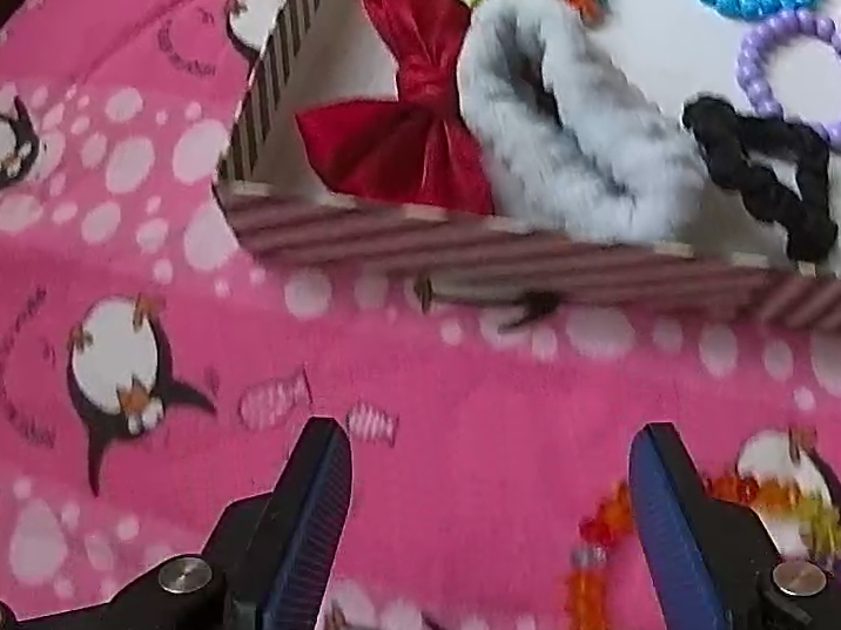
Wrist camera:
Input: Turning the picture 90 degrees anticlockwise into portrait, which half would hold the white fluffy scrunchie, the top or bottom?
[1] bottom [2] top
Output: 2
Input: If the arm picks up objects in order from the left of the image to the right, which does it grab first, the white fluffy scrunchie or the red bow?
[1] the white fluffy scrunchie [2] the red bow
Output: 2
